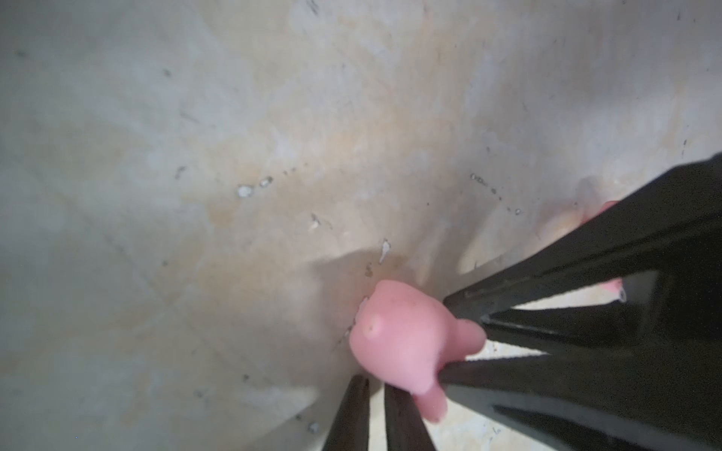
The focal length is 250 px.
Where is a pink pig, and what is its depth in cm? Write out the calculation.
Location: (407, 335)
Edge pixels: (389, 383), (438, 301)
Apparent size = √((438 - 389)² + (383 - 301)²) = 96 px
True size ≈ 2.8 cm
Depth = focal length × true size / apparent size = 250 × 2.8 / 96 = 7.3 cm
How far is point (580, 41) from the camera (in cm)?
11.3
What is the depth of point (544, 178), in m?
0.12
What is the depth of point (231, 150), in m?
0.07
